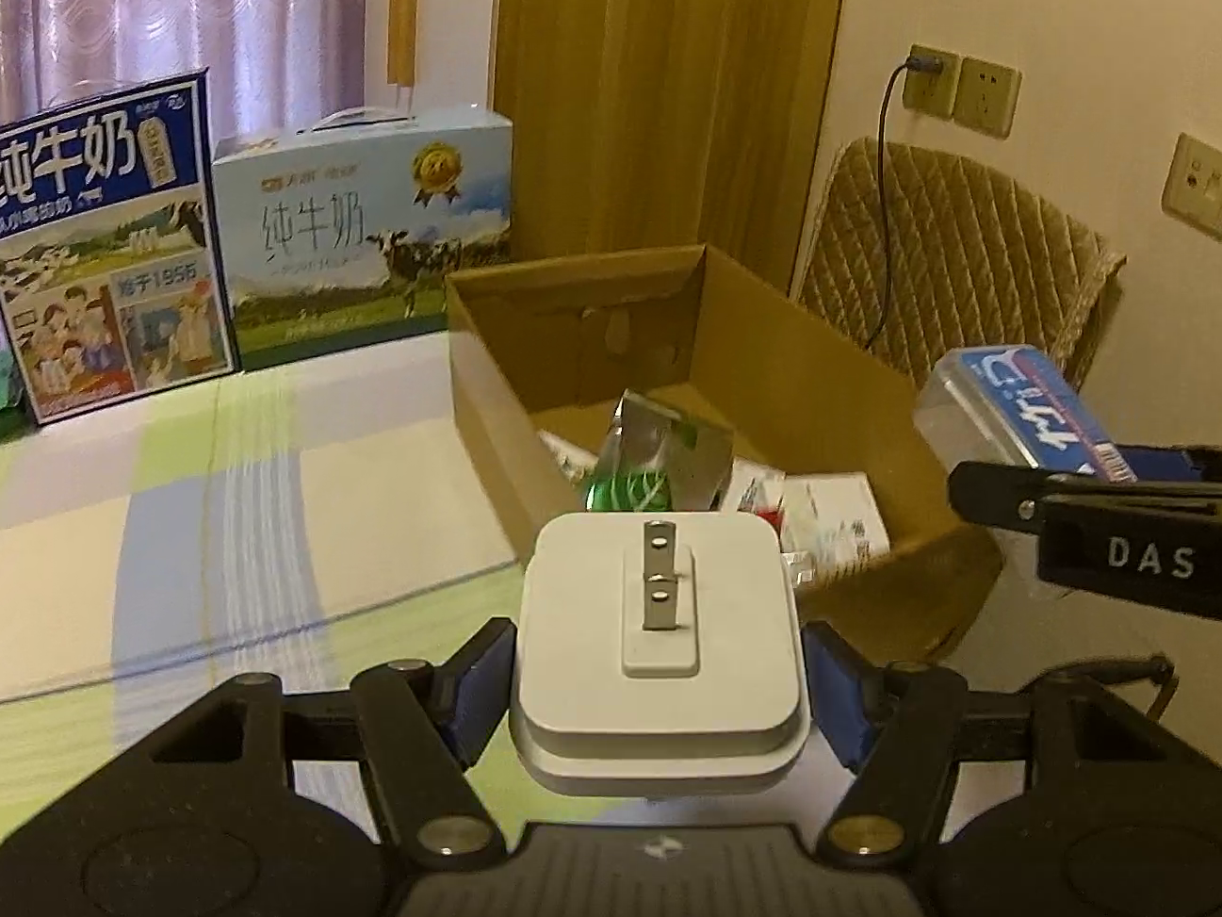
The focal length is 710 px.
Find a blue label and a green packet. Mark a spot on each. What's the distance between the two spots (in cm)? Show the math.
Blue label: at (1025, 385), depth ≈ 20.7 cm
Green packet: at (664, 458), depth ≈ 38.2 cm
Difference in the image plane ≈ 11.9 cm
Depth difference = 38.2 − 20.7 = 17.5 cm
Total distance = √(difference in the image plane² + depth difference²) = √(11.9² + 17.5²) = 21.2 cm
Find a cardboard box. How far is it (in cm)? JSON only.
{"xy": [345, 223], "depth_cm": 54.1}
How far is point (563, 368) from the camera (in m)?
0.540
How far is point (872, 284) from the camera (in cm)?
86.5
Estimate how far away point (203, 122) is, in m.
0.424
